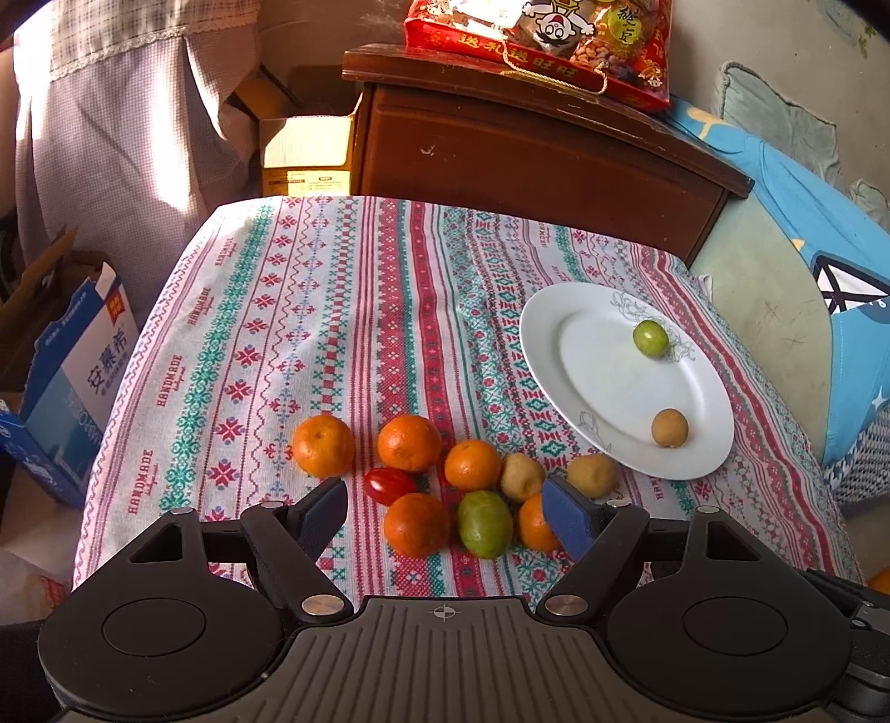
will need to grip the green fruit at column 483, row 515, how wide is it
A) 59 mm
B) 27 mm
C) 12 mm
B
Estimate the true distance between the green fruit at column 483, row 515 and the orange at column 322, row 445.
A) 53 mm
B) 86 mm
B
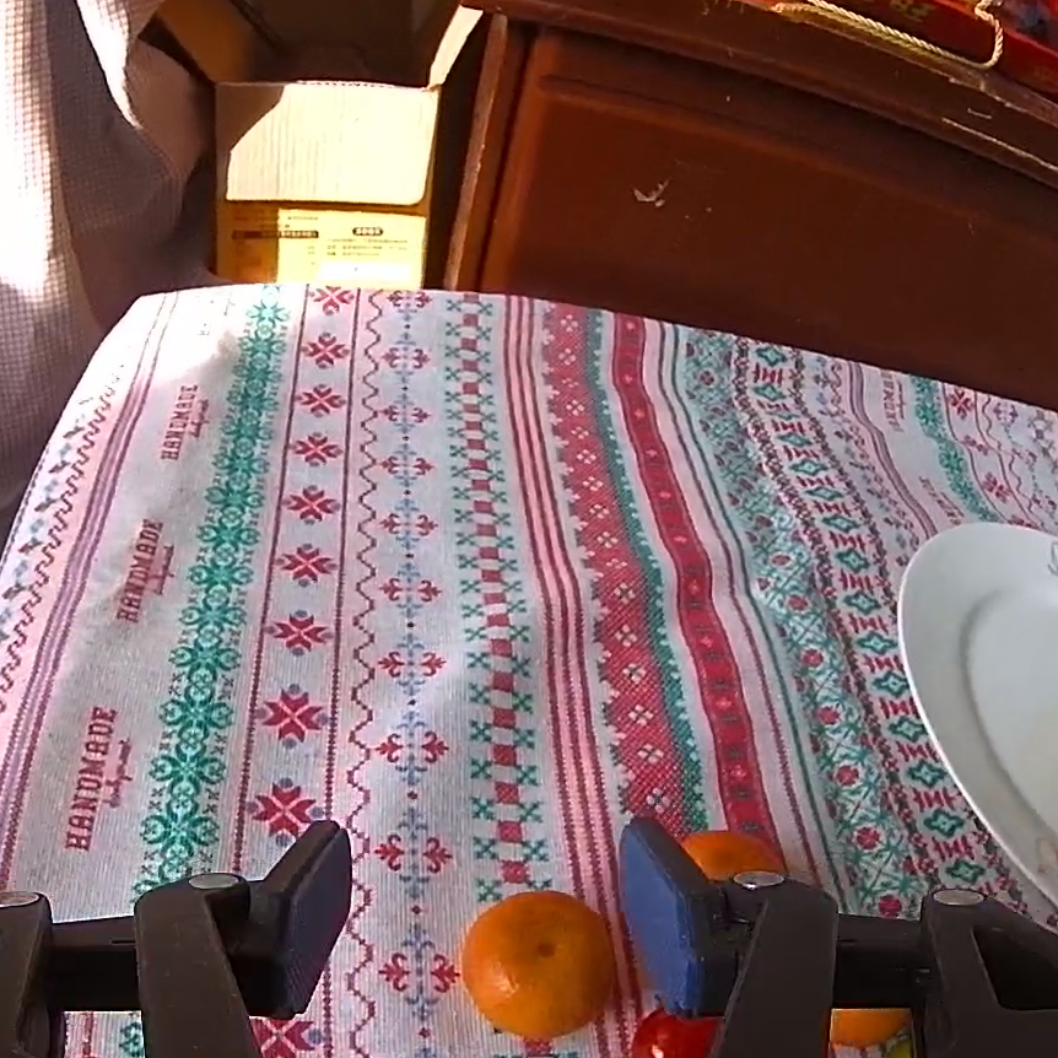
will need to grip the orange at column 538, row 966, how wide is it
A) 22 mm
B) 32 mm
B
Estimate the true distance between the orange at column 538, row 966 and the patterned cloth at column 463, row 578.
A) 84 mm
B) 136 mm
B
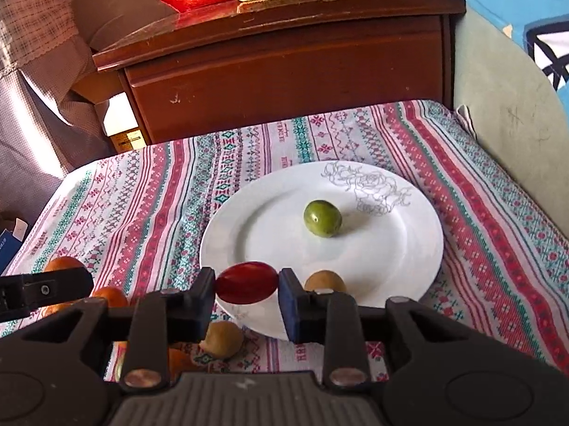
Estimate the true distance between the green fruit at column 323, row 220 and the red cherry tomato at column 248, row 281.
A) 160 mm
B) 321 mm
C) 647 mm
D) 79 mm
A
